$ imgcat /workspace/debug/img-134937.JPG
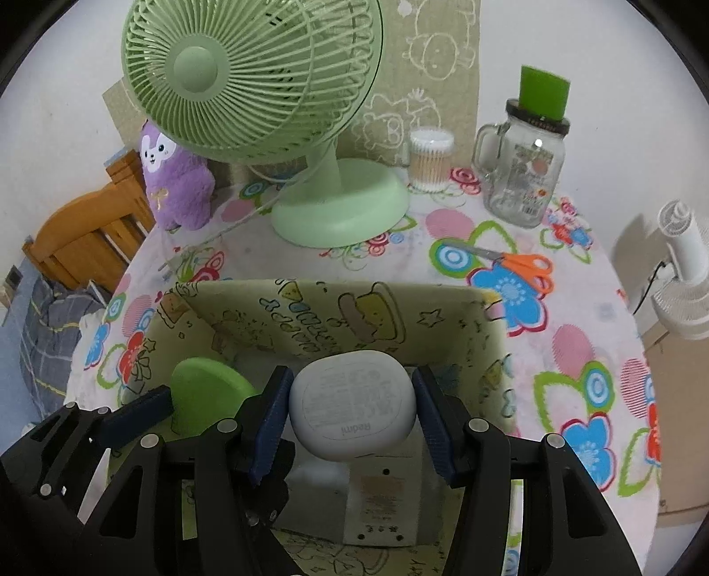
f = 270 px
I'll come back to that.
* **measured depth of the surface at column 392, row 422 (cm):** 9.5
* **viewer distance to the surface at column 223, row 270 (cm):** 29.5
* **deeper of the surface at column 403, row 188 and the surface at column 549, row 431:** surface at column 403, row 188
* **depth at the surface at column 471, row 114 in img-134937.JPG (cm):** 29.0
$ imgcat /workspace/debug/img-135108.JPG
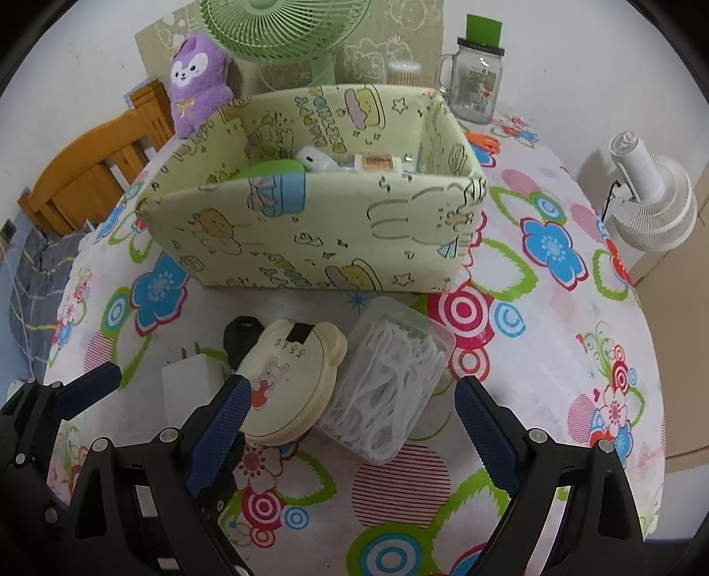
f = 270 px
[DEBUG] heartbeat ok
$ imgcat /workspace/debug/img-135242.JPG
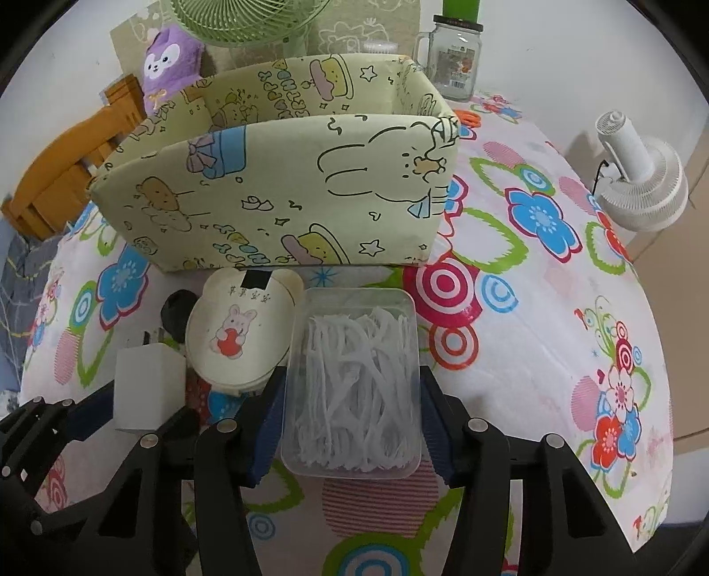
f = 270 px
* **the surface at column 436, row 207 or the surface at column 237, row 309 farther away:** surface at column 237, row 309
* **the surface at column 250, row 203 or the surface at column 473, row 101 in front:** surface at column 250, row 203
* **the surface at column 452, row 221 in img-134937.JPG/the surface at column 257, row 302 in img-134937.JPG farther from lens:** surface at column 452, row 221 in img-134937.JPG
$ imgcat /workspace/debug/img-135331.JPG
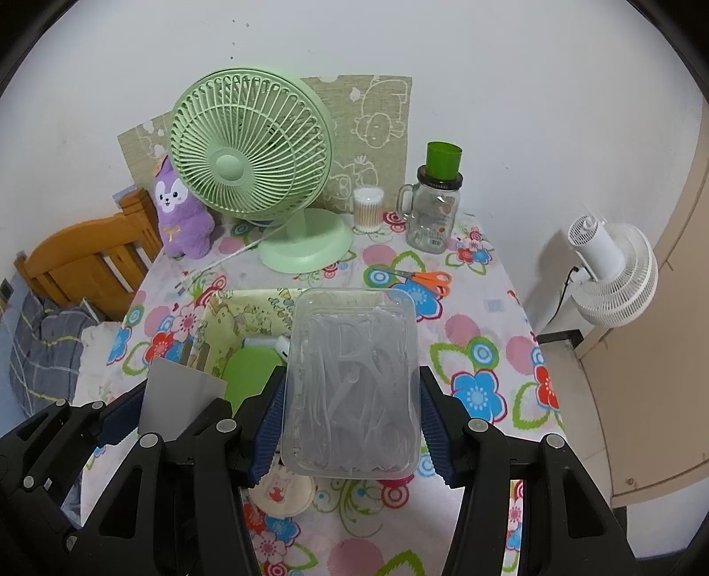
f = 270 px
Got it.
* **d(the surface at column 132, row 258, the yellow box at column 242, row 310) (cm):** 55.3
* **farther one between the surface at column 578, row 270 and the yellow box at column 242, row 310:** surface at column 578, row 270
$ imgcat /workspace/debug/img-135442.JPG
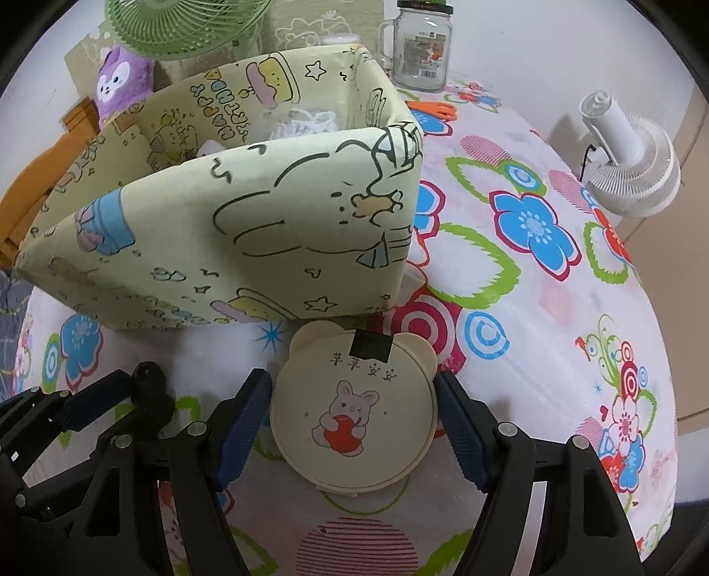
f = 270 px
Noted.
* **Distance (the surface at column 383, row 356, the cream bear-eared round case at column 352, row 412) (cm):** 2.9
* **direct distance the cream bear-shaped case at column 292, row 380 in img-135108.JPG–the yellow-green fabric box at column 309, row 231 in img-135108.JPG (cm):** 7.7
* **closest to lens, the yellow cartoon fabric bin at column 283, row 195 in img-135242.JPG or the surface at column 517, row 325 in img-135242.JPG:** yellow cartoon fabric bin at column 283, row 195 in img-135242.JPG
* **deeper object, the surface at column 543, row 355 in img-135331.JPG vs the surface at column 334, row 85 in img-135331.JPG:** surface at column 543, row 355 in img-135331.JPG
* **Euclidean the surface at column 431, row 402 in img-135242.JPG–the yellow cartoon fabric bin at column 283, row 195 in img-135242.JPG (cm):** 10.4
